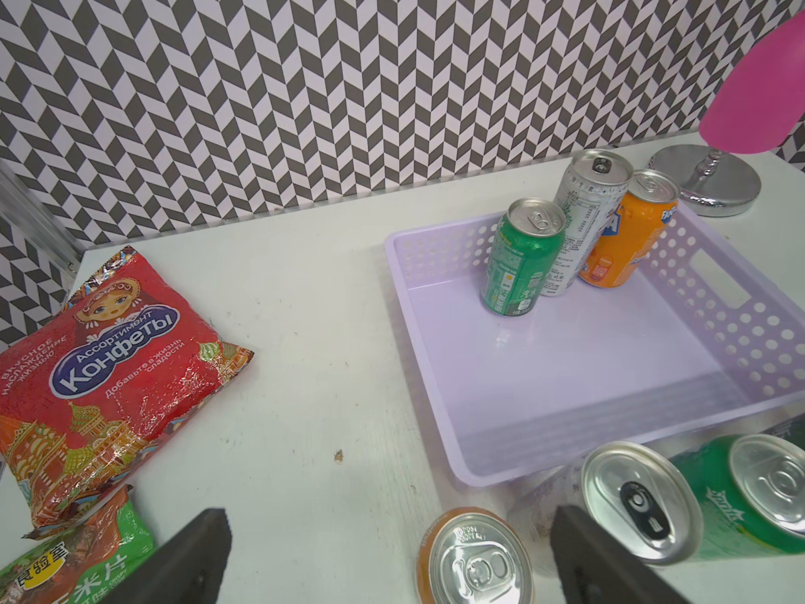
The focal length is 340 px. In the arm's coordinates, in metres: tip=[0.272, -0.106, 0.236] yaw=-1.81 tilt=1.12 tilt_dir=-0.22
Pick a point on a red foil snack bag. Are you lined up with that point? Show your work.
Red foil snack bag: pixel (88, 393)
Where the gripper would land if it went straight down: (388, 573)
Offset right in the image ≈ -0.294 m
Offset up in the image ≈ 0.138 m
Image right, in the arm's axes = (cos(yaw), sin(yaw)) = (cos(-1.81), sin(-1.81)) = (-0.237, -0.972)
Image up, in the arm's axes = (-sin(yaw), cos(yaw)) = (0.972, -0.237)
Move = offset right · image right + offset up · image up = -0.294 · (-0.237, -0.972) + 0.138 · (0.972, -0.237) = (0.204, 0.253) m
Goal = tip + move = (0.272, -0.106) + (0.204, 0.253) = (0.476, 0.147) m
Distance to move = √(0.204² + 0.253²) = 0.325 m
Lined up (within 0.02 m)? 0.325 ≥ 0.02, so no
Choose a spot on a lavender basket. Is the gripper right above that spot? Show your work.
Lavender basket: pixel (682, 351)
Where the gripper would land if it went straight down: (388, 573)
Offset right in the image ≈ 0.331 m
Offset up in the image ≈ 0.188 m
Image right, in the arm's axes = (cos(yaw), sin(yaw)) = (cos(-1.81), sin(-1.81)) = (-0.237, -0.972)
Image up, in the arm's axes = (-sin(yaw), cos(yaw)) = (0.972, -0.237)
Move = offset right · image right + offset up · image up = 0.331 · (-0.237, -0.972) + 0.188 · (0.972, -0.237) = (0.104, -0.366) m
Goal = tip + move = (0.272, -0.106) + (0.104, -0.366) = (0.376, -0.472) m
Distance to move = √(0.104² + (-0.366)²) = 0.380 m
Lined up (within 0.02 m)? 0.380 ≥ 0.02, so no
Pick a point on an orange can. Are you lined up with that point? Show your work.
Orange can: pixel (648, 206)
Where the gripper would land if it went straight down: (388, 573)
Offset right in the image ≈ 0.270 m
Offset up in the image ≈ 0.275 m
Image right, in the arm's axes = (cos(yaw), sin(yaw)) = (cos(-1.81), sin(-1.81)) = (-0.237, -0.972)
Image up, in the arm's axes = (-sin(yaw), cos(yaw)) = (0.972, -0.237)
Move = offset right · image right + offset up · image up = 0.270 · (-0.237, -0.972) + 0.275 · (0.972, -0.237) = (0.203, -0.328) m
Goal = tip + move = (0.272, -0.106) + (0.203, -0.328) = (0.475, -0.434) m
Distance to move = √(0.203² + (-0.328)²) = 0.386 m
Lined up (within 0.02 m)? 0.386 ≥ 0.02, so no
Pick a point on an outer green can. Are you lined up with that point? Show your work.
Outer green can: pixel (528, 242)
Where the gripper would land if it went straight down: (388, 573)
Offset right in the image ≈ 0.142 m
Offset up in the image ≈ 0.236 m
Image right, in the arm's axes = (cos(yaw), sin(yaw)) = (cos(-1.81), sin(-1.81)) = (-0.237, -0.972)
Image up, in the arm's axes = (-sin(yaw), cos(yaw)) = (0.972, -0.237)
Move = offset right · image right + offset up · image up = 0.142 · (-0.237, -0.972) + 0.236 · (0.972, -0.237) = (0.196, -0.194) m
Goal = tip + move = (0.272, -0.106) + (0.196, -0.194) = (0.468, -0.300) m
Distance to move = √(0.196² + (-0.194)²) = 0.276 m
Lined up (within 0.02 m)? 0.276 ≥ 0.02, so no
